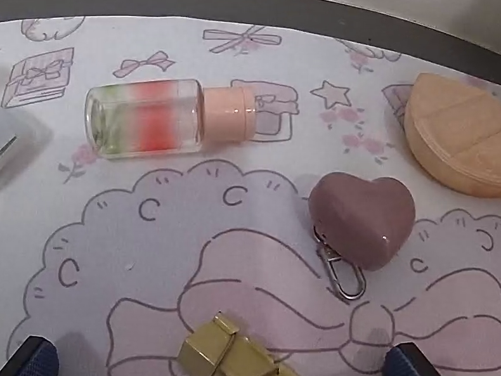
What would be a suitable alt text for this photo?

Several small objects lie on a pale cloth printed with bows and flowers.

Tell me if the purple heart keychain located at <363, 217> would slide into a 1 cm opening without touching the sides.

nope

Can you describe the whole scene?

A pale surface printed with bows, flowers and a star holds a few small items. There is a clear bottle with a peach cap and green and red colouring, a mauve heart with a metal clasp, a rounded peach-orange object at the right edge, and a shiny gold-coloured item at the bottom. Dark tips poke in at the two bottom corners.

Based on this photo, what's the distance between the purple heart keychain located at <363, 217> and the object located at <464, 142>?

7 cm

Depth to the object located at <464, 142>, please.

13 cm

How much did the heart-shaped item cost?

The photo can't tell us that.

